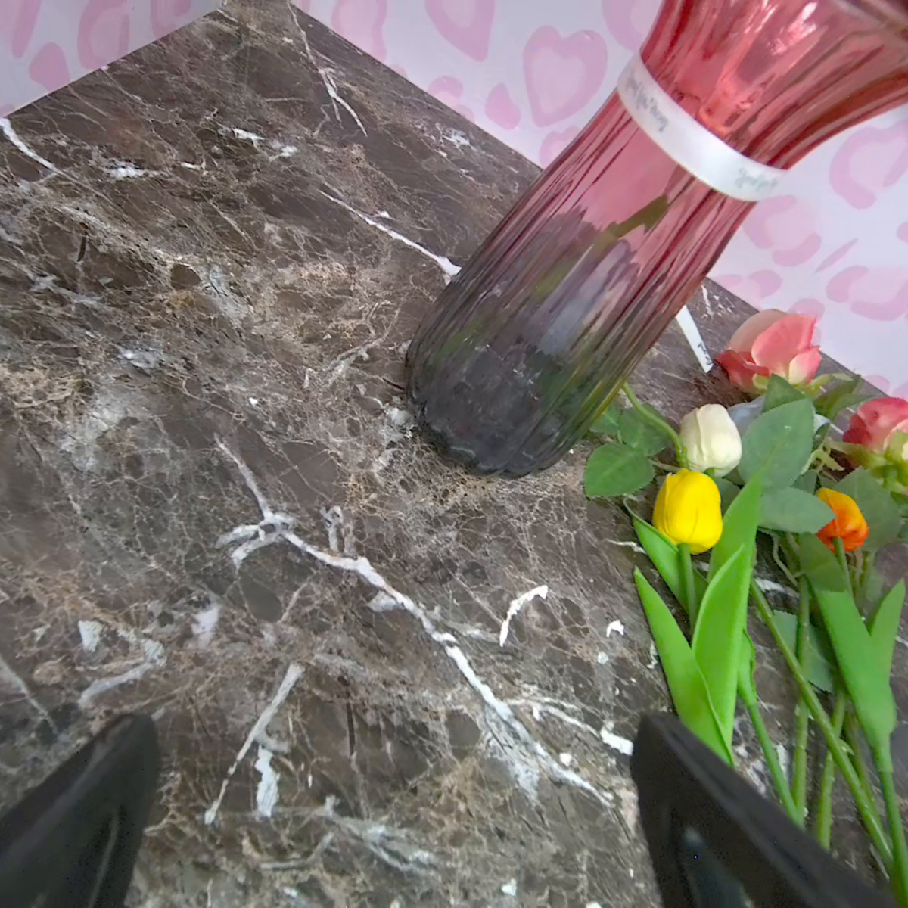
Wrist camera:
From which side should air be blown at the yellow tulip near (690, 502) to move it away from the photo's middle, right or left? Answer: left
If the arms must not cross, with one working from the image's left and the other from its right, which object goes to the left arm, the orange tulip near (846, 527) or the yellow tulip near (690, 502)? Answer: the yellow tulip
